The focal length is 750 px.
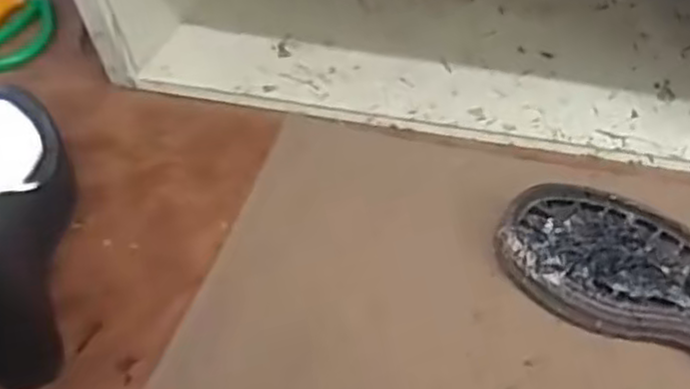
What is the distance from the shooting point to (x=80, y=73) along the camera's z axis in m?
0.714

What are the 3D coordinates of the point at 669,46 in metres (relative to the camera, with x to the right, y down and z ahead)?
(0.302, -0.137, 0.650)

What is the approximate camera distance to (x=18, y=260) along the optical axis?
528mm

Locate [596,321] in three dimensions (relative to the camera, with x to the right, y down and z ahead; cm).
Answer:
(16.6, 8.5, 48.5)

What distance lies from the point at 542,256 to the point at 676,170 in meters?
0.148

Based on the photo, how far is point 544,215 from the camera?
0.535 m

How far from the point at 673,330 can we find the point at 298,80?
377 mm

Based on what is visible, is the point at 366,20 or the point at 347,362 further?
the point at 366,20

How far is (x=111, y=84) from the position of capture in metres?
0.695

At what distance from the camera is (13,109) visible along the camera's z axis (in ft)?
2.044

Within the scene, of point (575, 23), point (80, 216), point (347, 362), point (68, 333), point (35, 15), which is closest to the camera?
point (347, 362)

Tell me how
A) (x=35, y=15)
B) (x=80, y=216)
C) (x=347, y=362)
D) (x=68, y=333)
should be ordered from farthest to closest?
(x=35, y=15), (x=80, y=216), (x=68, y=333), (x=347, y=362)

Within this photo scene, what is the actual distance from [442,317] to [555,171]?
15.1 centimetres

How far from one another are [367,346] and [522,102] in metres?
0.249

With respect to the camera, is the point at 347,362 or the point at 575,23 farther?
the point at 575,23

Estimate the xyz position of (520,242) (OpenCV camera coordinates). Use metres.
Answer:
(0.121, 0.033, 0.511)

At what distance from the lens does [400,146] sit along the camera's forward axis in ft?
1.944

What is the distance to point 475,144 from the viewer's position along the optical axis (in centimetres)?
60.7

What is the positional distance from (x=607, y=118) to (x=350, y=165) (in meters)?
0.219

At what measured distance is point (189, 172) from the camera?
0.633 metres

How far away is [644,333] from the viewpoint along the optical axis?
47.3 cm

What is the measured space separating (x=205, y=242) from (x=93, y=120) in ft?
0.524
